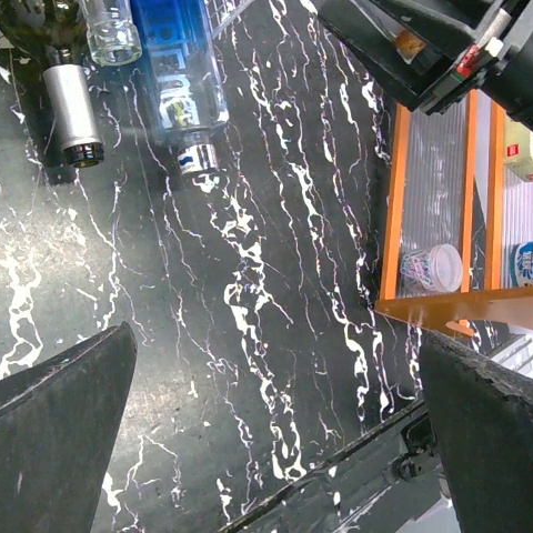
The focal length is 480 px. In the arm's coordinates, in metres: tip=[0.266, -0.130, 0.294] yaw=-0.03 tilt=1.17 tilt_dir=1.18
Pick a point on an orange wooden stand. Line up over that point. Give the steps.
Orange wooden stand: pixel (529, 305)
Going straight down, the gripper lands at: (36, 340)
Offset right in the picture: about 0.402 m
Offset up in the picture: about 0.037 m
Picture right, in the arm's axes = (cos(yaw), sin(yaw)) = (cos(-0.03), sin(-0.03)) = (1.000, -0.030)
Picture up, in the arm's axes = (-sin(yaw), cos(yaw)) = (0.030, 1.000)
Move = offset right * picture right + offset up * picture up = 0.402 * (1.000, -0.030) + 0.037 * (0.030, 1.000) = (0.403, 0.025) m
Target = tip + move = (0.266, -0.130) + (0.403, 0.025) = (0.669, -0.105) m
Distance to move = sqrt(0.403^2 + 0.025^2) = 0.404 m
Lined up already (within 0.02 m)? 0.404 >= 0.02, so no
